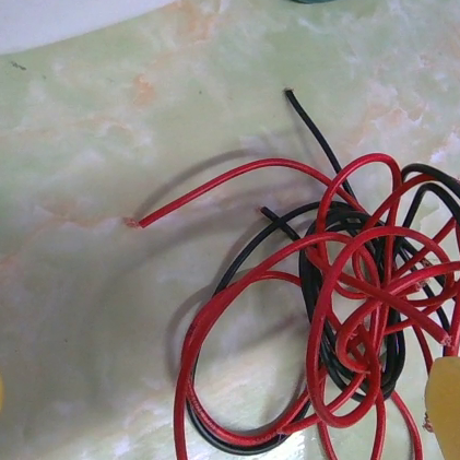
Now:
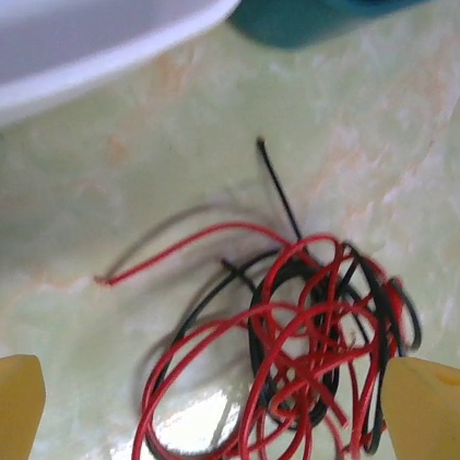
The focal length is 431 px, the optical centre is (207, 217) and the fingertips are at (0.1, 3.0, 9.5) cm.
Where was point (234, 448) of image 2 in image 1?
[292, 422]
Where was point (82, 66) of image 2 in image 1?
out of view
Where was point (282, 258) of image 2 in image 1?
[334, 185]
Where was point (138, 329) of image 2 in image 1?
[172, 280]
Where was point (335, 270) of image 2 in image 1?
[396, 205]
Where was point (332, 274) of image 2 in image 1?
[393, 211]
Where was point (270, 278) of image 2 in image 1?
[323, 209]
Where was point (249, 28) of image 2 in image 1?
out of view
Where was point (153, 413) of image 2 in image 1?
[195, 377]
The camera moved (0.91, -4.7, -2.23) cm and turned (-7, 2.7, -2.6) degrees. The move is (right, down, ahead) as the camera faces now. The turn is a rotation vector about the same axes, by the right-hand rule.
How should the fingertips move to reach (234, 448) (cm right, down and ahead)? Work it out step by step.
Match in image 1: (292, 422)
Lens distortion: small
With the camera's turn undone = (292, 422) rotated by (7, -2.7, 2.6) degrees = (260, 362)
Shift in y = 362 − 448 = -86 px
Pixels from centre = 362 − 217 = 145 px
Depth = (focal length × move down − pixels from centre × move ahead) / shift = (431 × (-4.7) − 145 × (-2.23)) / (-86) = (-2025.7 − (-323.35)) / (-86) = -1702.35 / (-86) = 19.8 cm
Right of the camera = (x − centre x) × depth / focal length = (234 − 207) × 19.8 / 431 = 1.2 cm
Down from the camera = (y − centre y) × depth / focal length = (448 − 217) × 19.8 / 431 = 10.6 cm
Offset = (right, down, depth) − fingertips = (1.2, 10.6, 19.8) − (0.1, 3.0, 9.5) = (1.1, 7.6, 10.3) cm
Between the fingers? no
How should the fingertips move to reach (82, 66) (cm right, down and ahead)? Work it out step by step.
Match in image 1: out of view, so can't triangulate
Estimated depth ≈ 12.6 cm
Right of the camera = (x − centre x) × depth / focal length = (82 − 207) × 12.6 / 431 = -3.7 cm
Down from the camera = (y − centre y) × depth / focal length = (66 − 217) × 12.6 / 431 = -4.4 cm
Offset = (right, down, depth) − fingertips = (-3.7, -4.4, 12.6) − (0.1, 3.0, 9.5) = (-3.8, -7.4, 3.1) cm
Between the fingers? no
